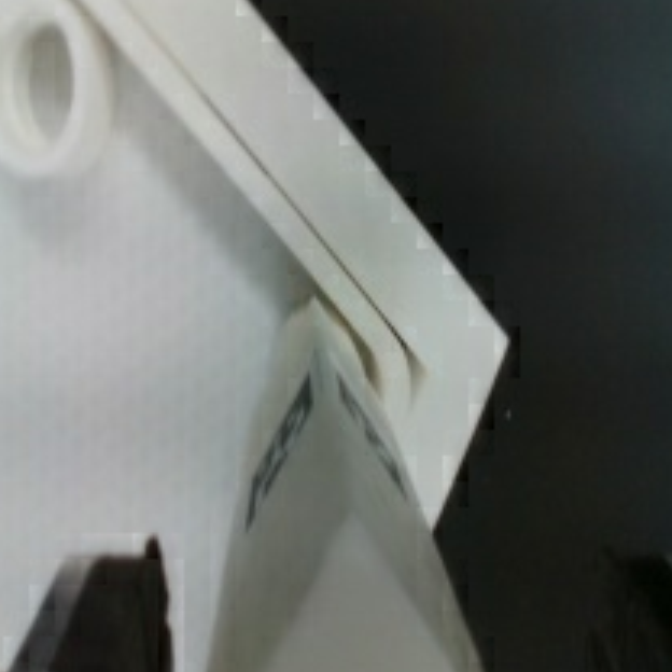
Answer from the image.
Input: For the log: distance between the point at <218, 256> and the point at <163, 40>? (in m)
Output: 0.048 meters
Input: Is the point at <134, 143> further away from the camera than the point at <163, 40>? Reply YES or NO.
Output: YES
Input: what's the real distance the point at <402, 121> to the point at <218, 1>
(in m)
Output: 0.070 meters
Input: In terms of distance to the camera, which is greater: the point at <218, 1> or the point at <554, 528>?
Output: The point at <554, 528>
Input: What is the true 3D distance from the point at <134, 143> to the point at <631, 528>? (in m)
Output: 0.213 meters
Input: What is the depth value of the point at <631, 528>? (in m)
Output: 0.212 meters
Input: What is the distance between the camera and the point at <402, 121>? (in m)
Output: 0.187 meters
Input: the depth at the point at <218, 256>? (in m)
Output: 0.186 meters
